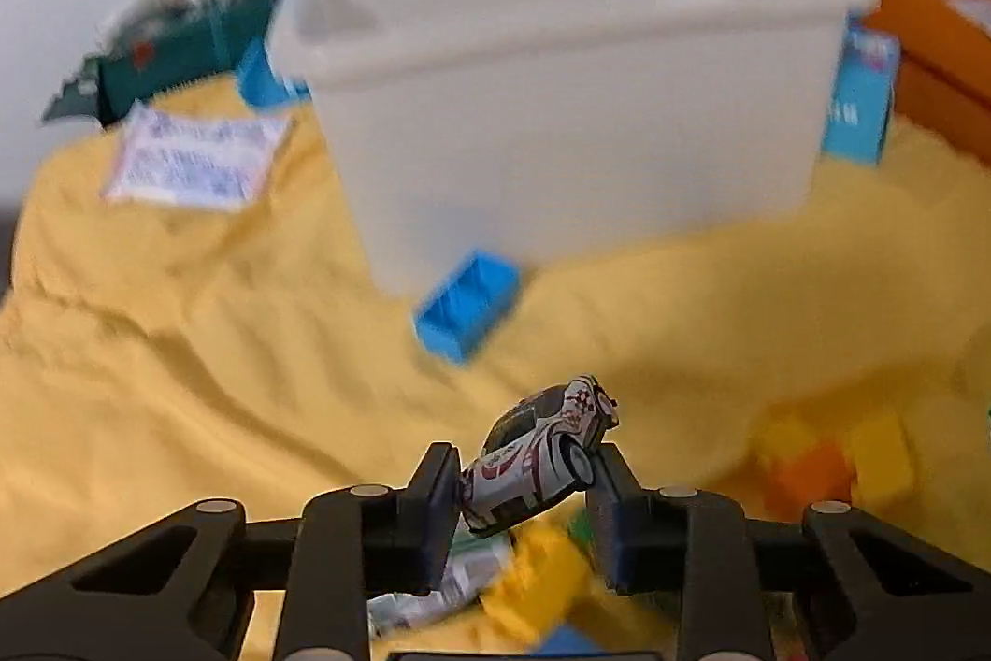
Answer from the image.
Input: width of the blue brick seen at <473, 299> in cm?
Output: I'd say 2.9 cm.
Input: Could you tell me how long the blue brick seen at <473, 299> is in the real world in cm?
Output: Looks like 5.4 cm.
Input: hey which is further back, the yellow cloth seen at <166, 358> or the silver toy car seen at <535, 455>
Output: The yellow cloth, I'd say.
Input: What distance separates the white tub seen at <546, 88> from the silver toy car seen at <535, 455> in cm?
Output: Just about 17.6 cm.
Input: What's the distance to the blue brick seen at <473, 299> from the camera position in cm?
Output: I'd estimate 30.2 cm.
